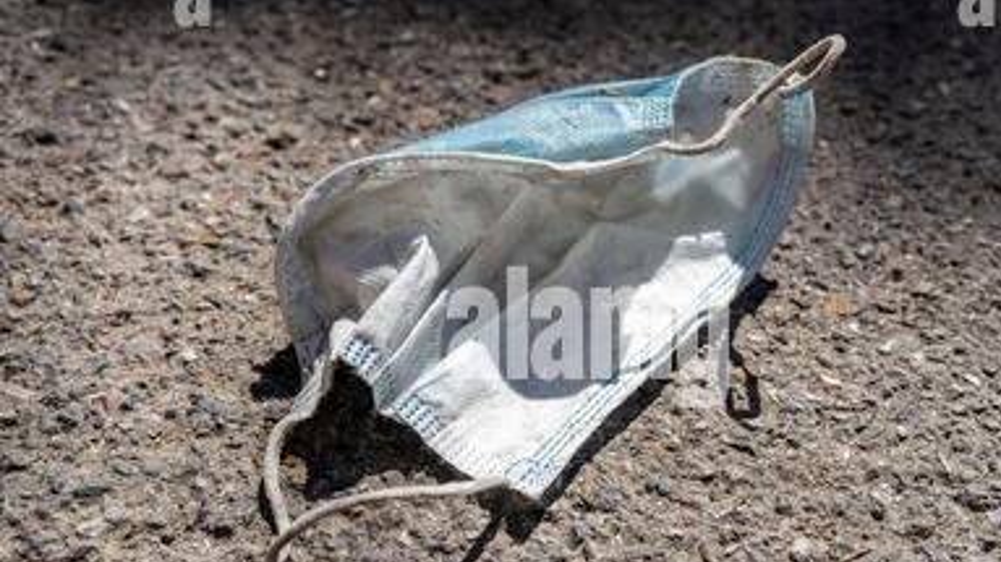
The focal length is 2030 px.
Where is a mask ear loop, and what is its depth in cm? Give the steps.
Position in the image: (343, 503)
Opposite edges: (265, 466), (508, 484)
Size in the image = √((508 - 265)² + (484 - 466)²) = 244 px
Real size ≈ 6.5 cm
Distance = focal length · real size / size in the image = 2030 · 6.5 / 244 = 54.1 cm
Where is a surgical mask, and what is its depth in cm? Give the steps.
Position in the image: (547, 226)
Opposite edges: (265, 461), (840, 53)
Size in the image = √((840 - 265)² + (461 - 53)²) = 705 px
Real size ≈ 19.7 cm
Distance = focal length · real size / size in the image = 2030 · 19.7 / 705 = 56.7 cm
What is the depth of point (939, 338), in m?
0.598
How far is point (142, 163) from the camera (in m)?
0.647
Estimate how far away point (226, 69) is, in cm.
69.0
